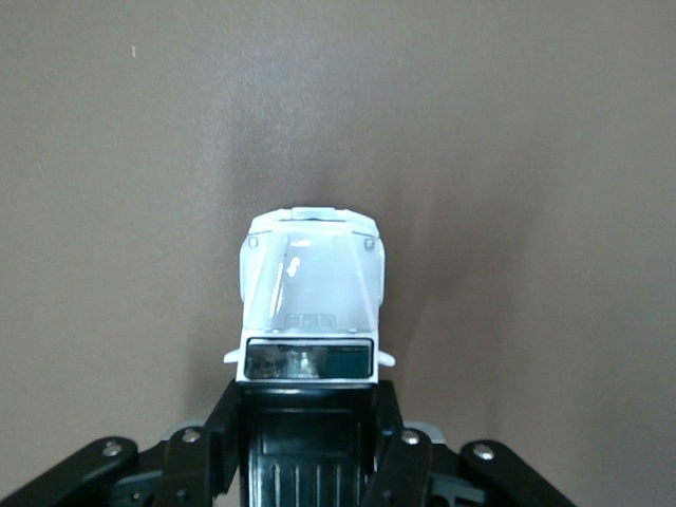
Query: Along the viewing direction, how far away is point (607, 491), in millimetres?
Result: It's about 187 mm away.
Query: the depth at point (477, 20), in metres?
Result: Approximately 0.156 m.
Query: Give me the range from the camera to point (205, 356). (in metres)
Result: Point (205, 356) sits about 0.175 m away.
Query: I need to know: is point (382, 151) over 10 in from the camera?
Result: Nope
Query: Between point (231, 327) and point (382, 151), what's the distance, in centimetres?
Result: Around 9.6 cm.
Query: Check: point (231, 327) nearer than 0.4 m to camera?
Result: Yep
